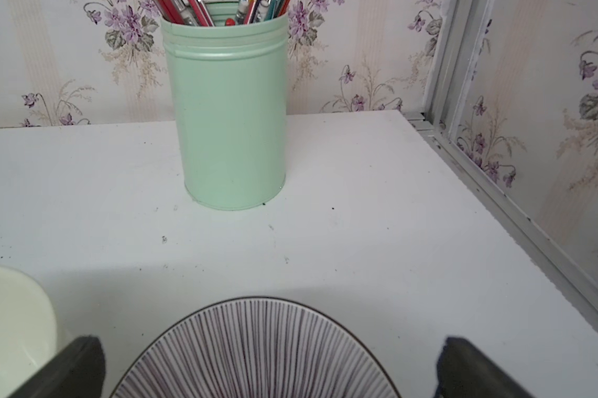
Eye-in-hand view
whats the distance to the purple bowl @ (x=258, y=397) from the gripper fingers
9.1 centimetres

